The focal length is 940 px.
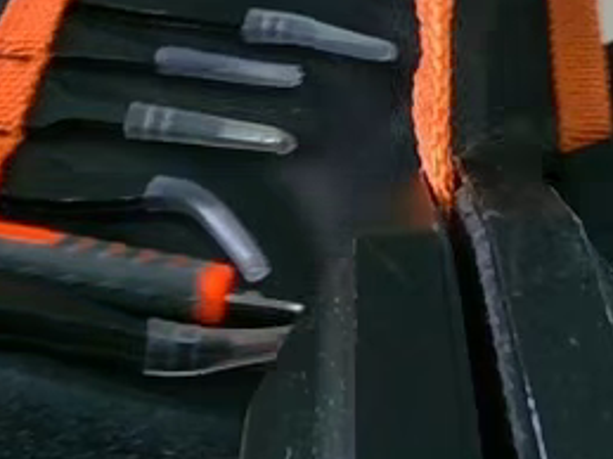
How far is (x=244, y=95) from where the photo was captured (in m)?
0.159

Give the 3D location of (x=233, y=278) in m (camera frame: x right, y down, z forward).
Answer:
(-0.011, 0.007, 0.139)

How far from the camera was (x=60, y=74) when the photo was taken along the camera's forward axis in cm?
15.8

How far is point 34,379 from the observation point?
0.129 m

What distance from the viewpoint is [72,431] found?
0.409ft

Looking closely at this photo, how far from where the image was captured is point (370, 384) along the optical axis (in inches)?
2.52

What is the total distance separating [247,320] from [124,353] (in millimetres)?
17

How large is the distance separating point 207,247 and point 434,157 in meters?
0.046

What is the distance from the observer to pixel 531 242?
7.3 cm

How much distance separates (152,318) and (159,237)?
0.044 ft

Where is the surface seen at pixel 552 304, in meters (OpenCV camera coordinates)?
(0.018, 0.005, 0.067)

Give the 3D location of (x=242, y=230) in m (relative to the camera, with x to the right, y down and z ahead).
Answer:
(-0.010, 0.000, 0.143)

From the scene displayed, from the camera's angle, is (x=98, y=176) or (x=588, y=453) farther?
(x=98, y=176)

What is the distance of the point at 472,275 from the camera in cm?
7.2

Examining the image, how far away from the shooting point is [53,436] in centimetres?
12.4

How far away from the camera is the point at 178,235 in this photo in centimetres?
14.4

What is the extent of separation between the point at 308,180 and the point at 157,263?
28mm

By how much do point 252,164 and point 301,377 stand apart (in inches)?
3.38
